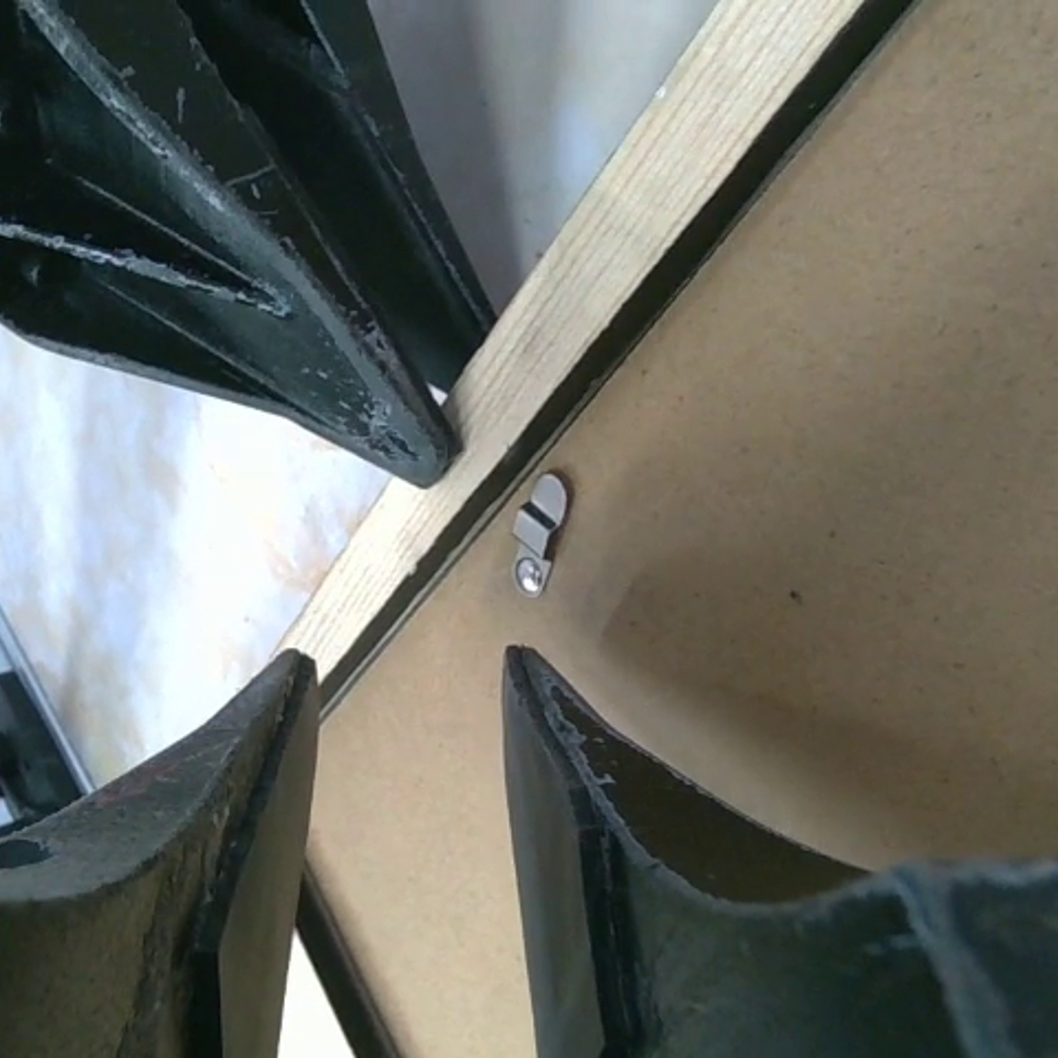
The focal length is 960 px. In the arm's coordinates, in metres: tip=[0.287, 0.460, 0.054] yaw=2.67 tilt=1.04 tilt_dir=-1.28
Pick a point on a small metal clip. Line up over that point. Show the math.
Small metal clip: at (541, 516)
Spot straight below the gripper: (509, 639)
Error right in the image ≈ 0.009 m
Error up in the image ≈ 0.022 m
Image right, in the arm's axes = (cos(yaw), sin(yaw)) = (cos(2.67), sin(2.67)) = (-0.891, 0.454)
Image up, in the arm's axes = (-sin(yaw), cos(yaw)) = (-0.454, -0.891)
Move = error right * image right + error up * image up = 0.009 * (-0.891, 0.454) + 0.022 * (-0.454, -0.891) = (-0.018, -0.016) m
New position = tip + move = (0.287, 0.460) + (-0.018, -0.016) = (0.269, 0.444) m
Distance to move = sqrt((-0.018)^2 + (-0.016)^2) = 0.024 m
Already lined up (within 0.02 m)? 0.024 >= 0.02, so no
